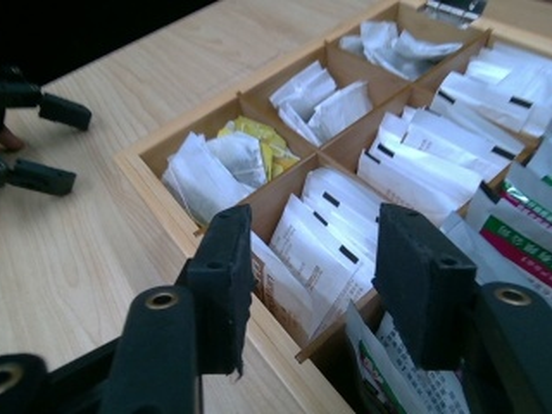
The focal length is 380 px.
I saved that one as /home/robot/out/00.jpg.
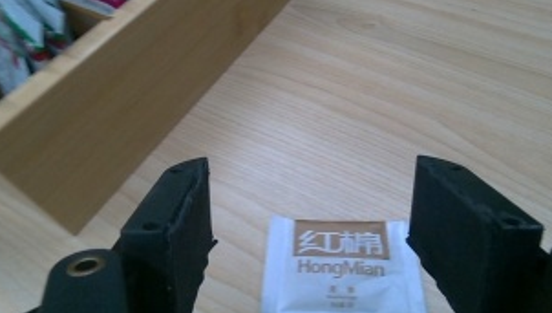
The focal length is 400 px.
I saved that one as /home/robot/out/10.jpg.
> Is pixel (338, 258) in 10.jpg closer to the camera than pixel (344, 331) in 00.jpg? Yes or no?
No.
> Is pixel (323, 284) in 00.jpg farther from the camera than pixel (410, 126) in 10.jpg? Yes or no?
No.
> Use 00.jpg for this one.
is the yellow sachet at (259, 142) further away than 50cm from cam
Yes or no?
No.
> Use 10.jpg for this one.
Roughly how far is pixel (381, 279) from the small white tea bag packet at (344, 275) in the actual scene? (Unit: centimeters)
Approx. 1.6cm.
